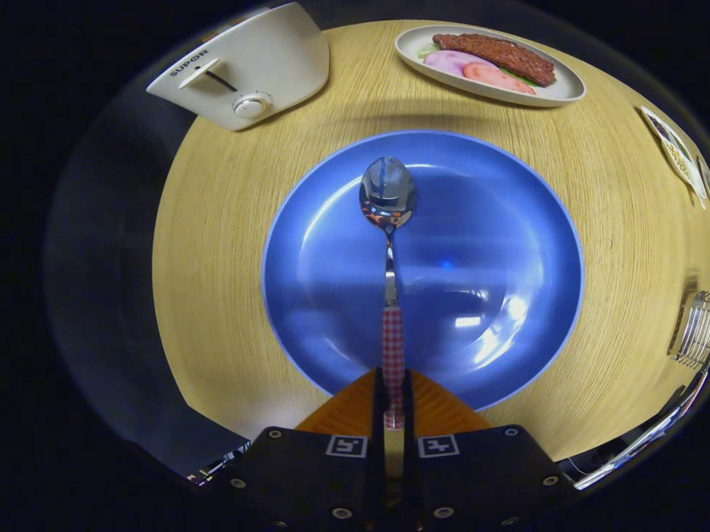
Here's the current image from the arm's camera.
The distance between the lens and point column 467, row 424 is 6.8 centimeters.
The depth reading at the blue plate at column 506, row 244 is 13.6 centimeters.
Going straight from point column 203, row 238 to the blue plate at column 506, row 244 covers 28.1 centimeters.
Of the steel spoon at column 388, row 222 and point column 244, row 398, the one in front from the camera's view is the steel spoon at column 388, row 222.
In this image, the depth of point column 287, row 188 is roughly 19.3 centimeters.
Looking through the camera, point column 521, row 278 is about 13.3 centimeters away.
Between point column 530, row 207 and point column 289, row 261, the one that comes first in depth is point column 530, row 207.
